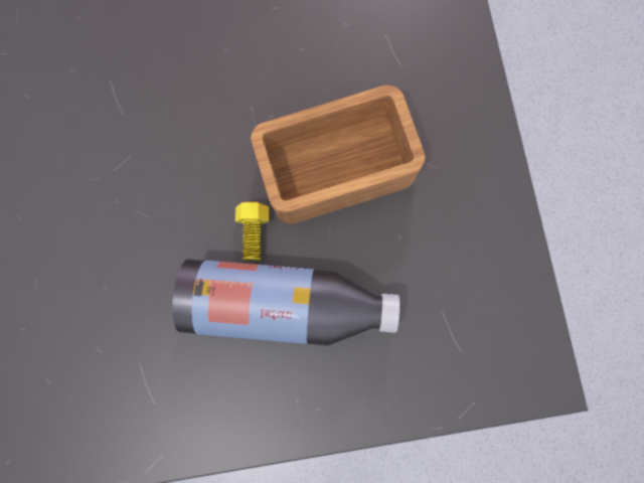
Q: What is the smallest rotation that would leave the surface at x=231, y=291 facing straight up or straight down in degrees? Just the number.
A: 10
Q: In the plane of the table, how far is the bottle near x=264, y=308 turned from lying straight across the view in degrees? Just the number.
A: 5
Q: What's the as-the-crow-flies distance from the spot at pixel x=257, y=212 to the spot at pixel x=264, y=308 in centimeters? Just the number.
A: 8.9
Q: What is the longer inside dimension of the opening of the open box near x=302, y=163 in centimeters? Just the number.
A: 11.2
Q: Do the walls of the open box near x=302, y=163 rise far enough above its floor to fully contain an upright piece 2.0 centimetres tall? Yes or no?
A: yes
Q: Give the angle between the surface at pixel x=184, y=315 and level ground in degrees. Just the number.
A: 33
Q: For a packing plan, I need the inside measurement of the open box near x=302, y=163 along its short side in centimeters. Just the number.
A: 5.9
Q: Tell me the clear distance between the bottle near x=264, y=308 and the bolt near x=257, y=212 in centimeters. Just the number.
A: 0.7
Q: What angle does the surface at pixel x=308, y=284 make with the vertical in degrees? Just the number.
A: 57
